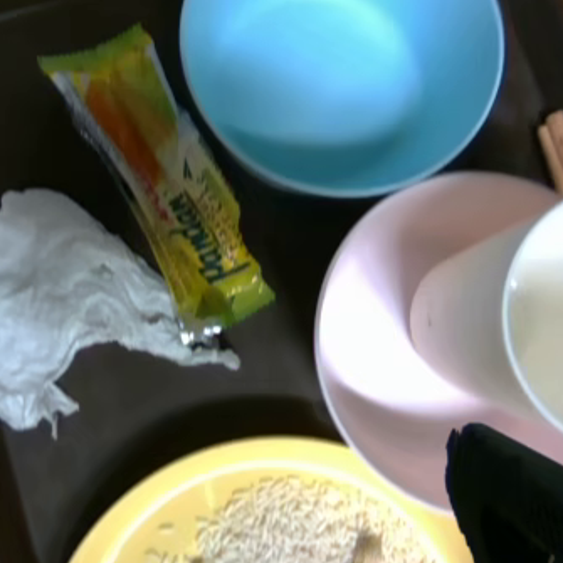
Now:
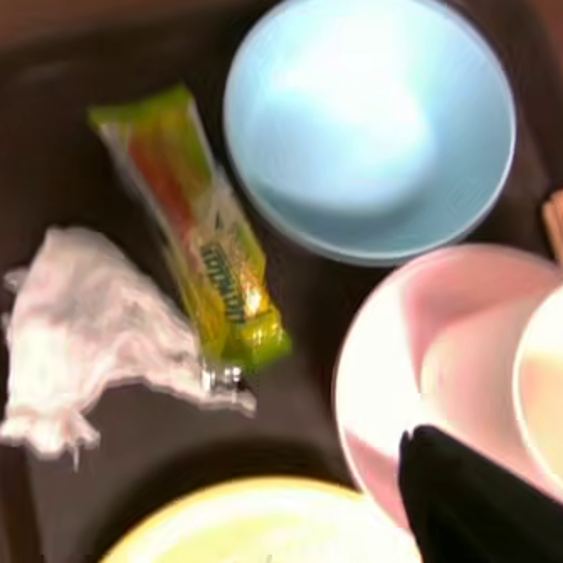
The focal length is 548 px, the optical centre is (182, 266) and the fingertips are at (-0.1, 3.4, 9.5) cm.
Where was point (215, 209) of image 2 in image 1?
[183, 158]
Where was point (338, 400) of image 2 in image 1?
[320, 349]
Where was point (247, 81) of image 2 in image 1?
[203, 14]
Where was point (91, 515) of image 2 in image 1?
[76, 485]
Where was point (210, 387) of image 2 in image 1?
[189, 348]
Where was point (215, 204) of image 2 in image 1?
[182, 152]
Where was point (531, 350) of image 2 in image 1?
[524, 281]
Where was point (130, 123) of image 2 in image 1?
[85, 71]
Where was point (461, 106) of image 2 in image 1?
[443, 26]
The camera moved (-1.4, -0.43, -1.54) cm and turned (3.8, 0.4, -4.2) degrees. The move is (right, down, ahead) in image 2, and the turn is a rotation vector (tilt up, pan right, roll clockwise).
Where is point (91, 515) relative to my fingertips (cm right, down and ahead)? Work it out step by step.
In image 1: (76, 485)
Lens distortion: small
With the camera's turn undone = (76, 485) rotated by (-3.8, -0.4, 4.2) degrees = (51, 520)
Disparity in x = 51 − 91 = -40 px
Pixels from centre = 51 − 182 = -131 px
Depth = (focal length × move right − pixels from centre × move ahead) ÷ disparity = (548 × (-1.4) − (-131) × (-1.54)) ÷ (-40) = (-767.2 − 201.74) ÷ (-40) = -968.94 ÷ (-40) = 24.2 cm
Right of the camera = (x − centre x) × depth ÷ focal length = (91 − 182) × 24.2 ÷ 548 = -4.0 cm
Down from the camera = (y − centre y) × depth ÷ focal length = (515 − 266) × 24.2 ÷ 548 = 11.0 cm
Offset = (right, down, depth) − fingertips = (-4.0, 11.0, 24.2) − (-0.1, 3.4, 9.5) = (-3.9, 7.6, 14.7) cm
Would the fingertips close on that exact spot? no
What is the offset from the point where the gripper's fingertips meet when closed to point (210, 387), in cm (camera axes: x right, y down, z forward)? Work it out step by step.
In image 1: (189, 348)
Lens distortion: small
With the camera's turn undone = (189, 348) rotated by (-3.8, -0.4, 4.2) degrees = (178, 386)
Disparity in x = 178 − 210 = -32 px
Pixels from centre = 178 − 182 = -4 px
Depth = (focal length × move right − pixels from centre × move ahead) ÷ disparity = (548 × (-1.4) − (-4) × (-1.54)) ÷ (-32) = (-767.2 − 6.16) ÷ (-32) = -773.36 ÷ (-32) = 24.2 cm
Right of the camera = (x − centre x) × depth ÷ focal length = (210 − 182) × 24.2 ÷ 548 = 1.2 cm
Down from the camera = (y − centre y) × depth ÷ focal length = (387 − 266) × 24.2 ÷ 548 = 5.3 cm
Offset = (right, down, depth) − fingertips = (1.2, 5.3, 24.2) − (-0.1, 3.4, 9.5) = (1.3, 1.9, 14.7) cm
Would the fingertips close on that exact spot? no
